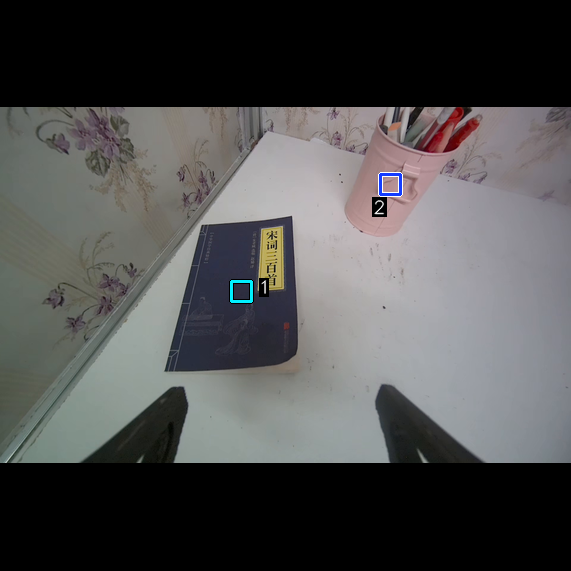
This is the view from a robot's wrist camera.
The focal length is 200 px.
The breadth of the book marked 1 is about 0.131 m.
